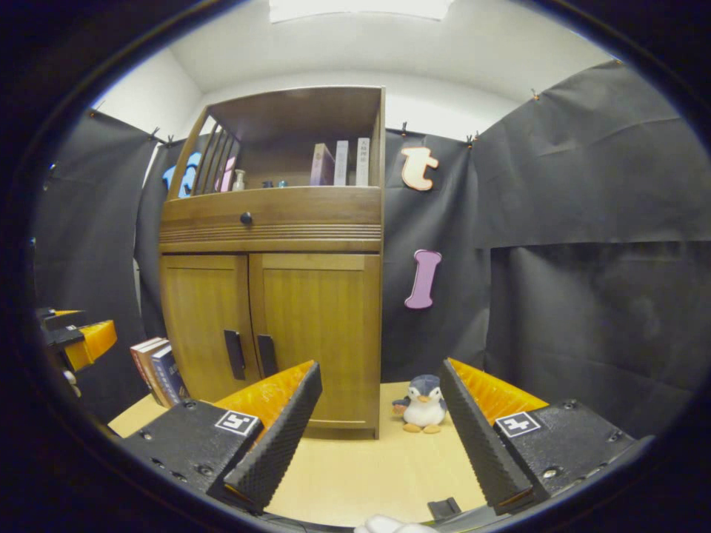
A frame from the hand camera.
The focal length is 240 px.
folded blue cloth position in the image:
folded blue cloth not found
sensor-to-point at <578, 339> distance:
43 cm
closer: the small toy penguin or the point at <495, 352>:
the small toy penguin
